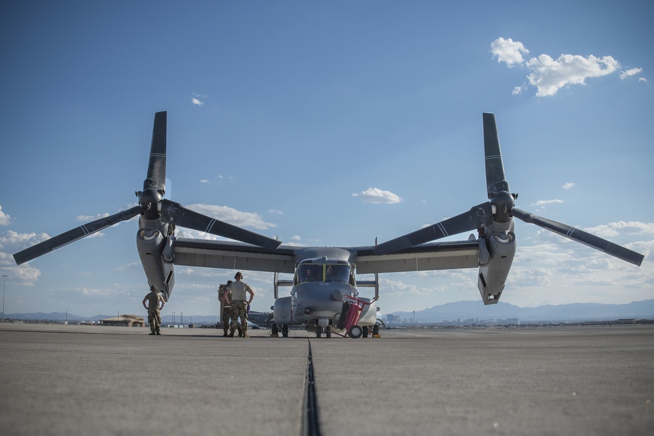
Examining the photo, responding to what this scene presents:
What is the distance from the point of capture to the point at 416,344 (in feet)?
37.2

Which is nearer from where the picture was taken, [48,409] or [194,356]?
[48,409]

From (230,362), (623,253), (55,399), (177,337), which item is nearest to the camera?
(55,399)

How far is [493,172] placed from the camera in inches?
766

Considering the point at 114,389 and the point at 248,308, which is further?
the point at 248,308

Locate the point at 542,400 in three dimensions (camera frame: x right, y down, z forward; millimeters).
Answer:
(1319, 1117, 3166)

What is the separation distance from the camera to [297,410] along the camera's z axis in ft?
9.17

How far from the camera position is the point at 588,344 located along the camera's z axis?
9883mm

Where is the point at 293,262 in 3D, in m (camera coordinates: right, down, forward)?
(-1.57, 2.08, 24.19)

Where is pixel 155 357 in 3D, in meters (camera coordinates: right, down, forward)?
(-2.04, 1.67, 6.17)

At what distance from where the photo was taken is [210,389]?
3.57 m

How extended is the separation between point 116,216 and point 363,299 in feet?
31.4

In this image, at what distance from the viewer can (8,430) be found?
2.30 m

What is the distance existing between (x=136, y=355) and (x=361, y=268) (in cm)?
1828

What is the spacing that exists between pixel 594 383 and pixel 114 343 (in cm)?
798

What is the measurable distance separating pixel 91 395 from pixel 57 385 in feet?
1.83

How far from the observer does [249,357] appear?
21.8 feet

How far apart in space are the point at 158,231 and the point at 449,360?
49.2 feet

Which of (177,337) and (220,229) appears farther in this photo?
(220,229)

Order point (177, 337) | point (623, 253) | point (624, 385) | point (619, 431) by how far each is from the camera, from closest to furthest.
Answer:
point (619, 431) < point (624, 385) < point (177, 337) < point (623, 253)

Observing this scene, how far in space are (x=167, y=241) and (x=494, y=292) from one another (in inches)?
502

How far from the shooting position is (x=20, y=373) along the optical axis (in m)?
4.23

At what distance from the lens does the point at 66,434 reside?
223 cm
